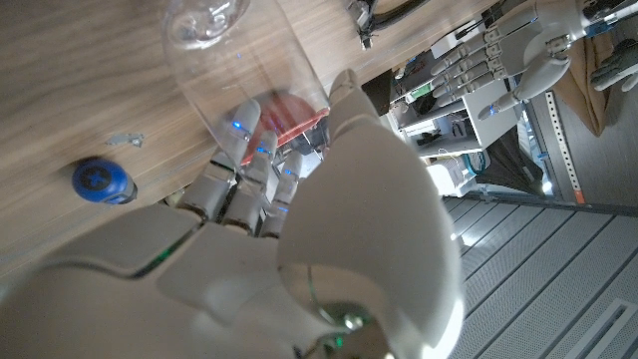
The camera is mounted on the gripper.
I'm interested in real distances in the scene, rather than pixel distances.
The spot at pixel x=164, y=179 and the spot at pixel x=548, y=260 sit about 2.33 meters from each other.
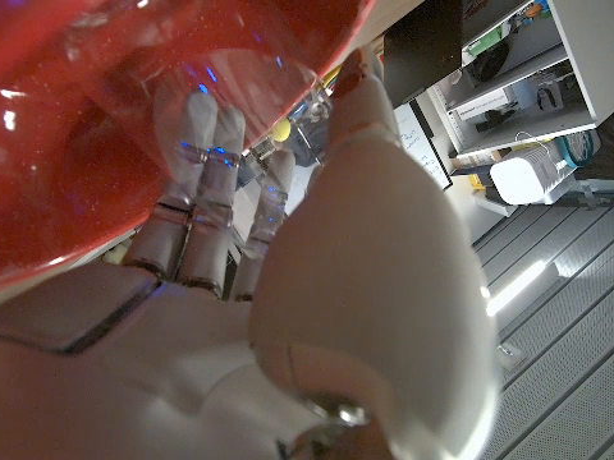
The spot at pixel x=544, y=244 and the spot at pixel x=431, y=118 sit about 1.19 meters from each other.
